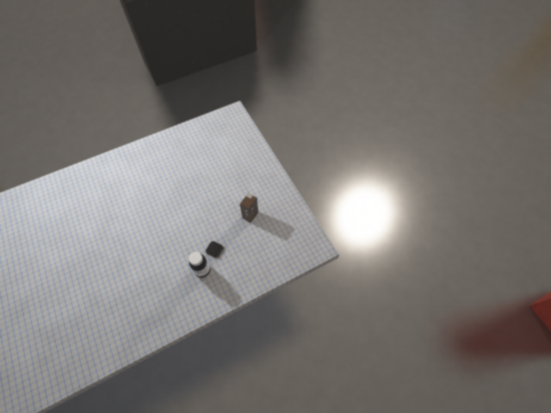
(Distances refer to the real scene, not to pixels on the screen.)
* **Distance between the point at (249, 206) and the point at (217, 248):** 14.4 centimeters
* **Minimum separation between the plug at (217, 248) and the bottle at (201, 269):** 2.1 centimeters
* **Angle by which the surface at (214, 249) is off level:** 1°
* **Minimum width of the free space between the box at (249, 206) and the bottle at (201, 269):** 15.6 centimeters
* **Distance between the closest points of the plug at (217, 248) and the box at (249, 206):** 9.5 centimeters
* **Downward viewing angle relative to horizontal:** 62°
